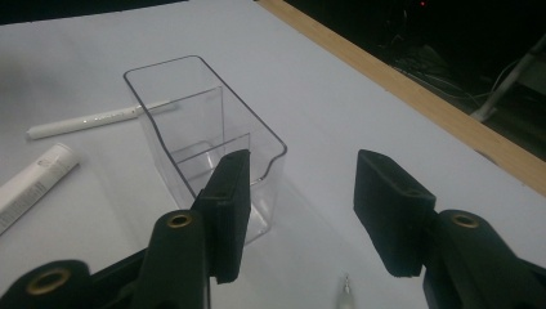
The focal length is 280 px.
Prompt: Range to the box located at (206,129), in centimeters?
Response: 25.1 centimeters

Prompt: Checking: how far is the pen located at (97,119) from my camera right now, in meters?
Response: 0.298 meters

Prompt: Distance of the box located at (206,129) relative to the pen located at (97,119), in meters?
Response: 0.138 meters

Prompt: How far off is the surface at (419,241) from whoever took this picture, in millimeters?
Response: 71 millimeters

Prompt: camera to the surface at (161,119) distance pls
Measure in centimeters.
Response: 20.6 centimeters

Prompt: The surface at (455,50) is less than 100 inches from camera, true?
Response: Yes

